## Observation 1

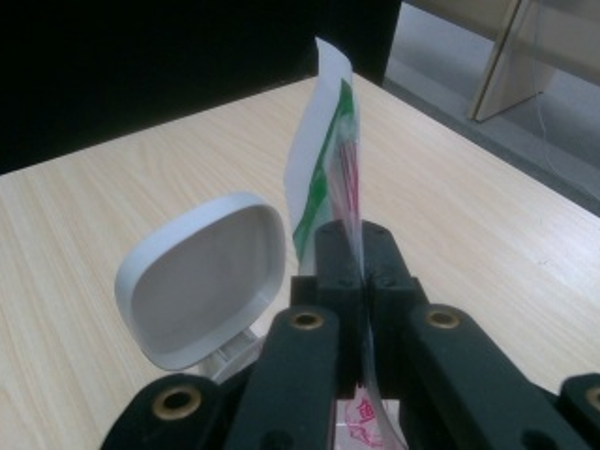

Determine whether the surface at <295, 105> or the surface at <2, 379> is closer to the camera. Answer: The surface at <2, 379>.
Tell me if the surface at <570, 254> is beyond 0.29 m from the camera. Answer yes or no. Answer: Yes.
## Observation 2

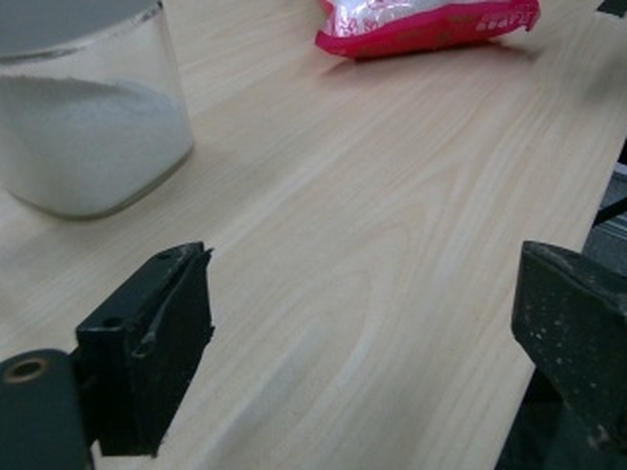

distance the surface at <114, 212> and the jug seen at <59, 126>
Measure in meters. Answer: About 0.041 m.
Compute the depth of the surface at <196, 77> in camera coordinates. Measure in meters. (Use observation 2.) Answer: About 0.249 m.
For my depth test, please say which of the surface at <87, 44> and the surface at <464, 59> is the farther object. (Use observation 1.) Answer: The surface at <464, 59>.
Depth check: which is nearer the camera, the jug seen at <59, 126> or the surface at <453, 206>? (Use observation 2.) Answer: The jug seen at <59, 126>.
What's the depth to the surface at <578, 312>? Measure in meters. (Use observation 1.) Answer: About 0.339 m.
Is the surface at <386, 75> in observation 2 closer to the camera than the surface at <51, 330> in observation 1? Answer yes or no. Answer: Yes.
